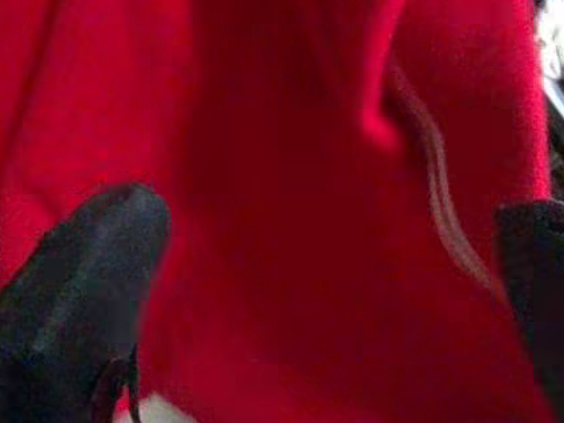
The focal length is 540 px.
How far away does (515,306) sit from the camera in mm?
95

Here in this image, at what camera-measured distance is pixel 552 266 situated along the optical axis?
82mm

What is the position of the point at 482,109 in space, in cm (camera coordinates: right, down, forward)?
(4.4, -2.2, 11.8)

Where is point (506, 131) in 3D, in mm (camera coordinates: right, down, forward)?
(49, -18, 117)

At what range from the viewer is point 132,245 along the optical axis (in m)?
0.09

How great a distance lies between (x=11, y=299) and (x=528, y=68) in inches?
4.15

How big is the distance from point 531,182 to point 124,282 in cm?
8.5

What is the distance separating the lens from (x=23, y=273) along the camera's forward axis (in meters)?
0.07

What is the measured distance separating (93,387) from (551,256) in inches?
2.67

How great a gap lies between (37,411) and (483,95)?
102 millimetres

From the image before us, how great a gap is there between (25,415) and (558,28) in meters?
0.71

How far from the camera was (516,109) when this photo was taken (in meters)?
0.12

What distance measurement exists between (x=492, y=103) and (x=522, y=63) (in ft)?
0.03

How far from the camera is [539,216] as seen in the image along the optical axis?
0.09m

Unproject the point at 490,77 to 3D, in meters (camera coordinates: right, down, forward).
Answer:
(0.045, -0.029, 0.116)

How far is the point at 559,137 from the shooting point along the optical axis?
24.71 inches

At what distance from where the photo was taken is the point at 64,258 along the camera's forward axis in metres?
0.07

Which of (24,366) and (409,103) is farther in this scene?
(409,103)

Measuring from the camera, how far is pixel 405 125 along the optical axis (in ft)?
0.42
